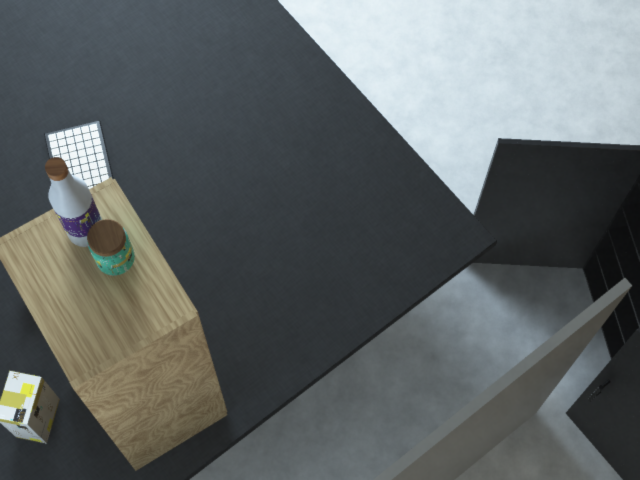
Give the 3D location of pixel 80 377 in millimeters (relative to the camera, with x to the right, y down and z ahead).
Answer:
(-364, 209, 1740)

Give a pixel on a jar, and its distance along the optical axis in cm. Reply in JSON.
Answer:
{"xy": [110, 247], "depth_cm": 172.0}

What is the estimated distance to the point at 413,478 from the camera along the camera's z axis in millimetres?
2248

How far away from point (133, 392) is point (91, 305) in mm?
205

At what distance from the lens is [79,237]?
1.785m

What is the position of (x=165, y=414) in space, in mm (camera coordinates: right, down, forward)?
(-287, 324, 2126)

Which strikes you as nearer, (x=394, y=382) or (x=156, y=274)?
(x=156, y=274)

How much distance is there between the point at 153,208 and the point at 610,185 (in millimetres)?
1075

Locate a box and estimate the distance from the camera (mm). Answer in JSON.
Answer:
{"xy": [28, 407], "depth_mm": 2212}

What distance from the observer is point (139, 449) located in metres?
2.224

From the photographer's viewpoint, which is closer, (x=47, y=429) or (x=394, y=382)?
(x=47, y=429)

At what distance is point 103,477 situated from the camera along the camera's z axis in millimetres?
2336

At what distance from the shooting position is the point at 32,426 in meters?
2.238

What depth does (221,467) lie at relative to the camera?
9.891 feet

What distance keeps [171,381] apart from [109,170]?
754 millimetres

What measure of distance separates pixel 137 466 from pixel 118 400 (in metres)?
0.460

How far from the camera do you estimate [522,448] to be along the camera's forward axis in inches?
119.57

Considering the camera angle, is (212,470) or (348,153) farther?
(212,470)

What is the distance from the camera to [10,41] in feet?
8.935
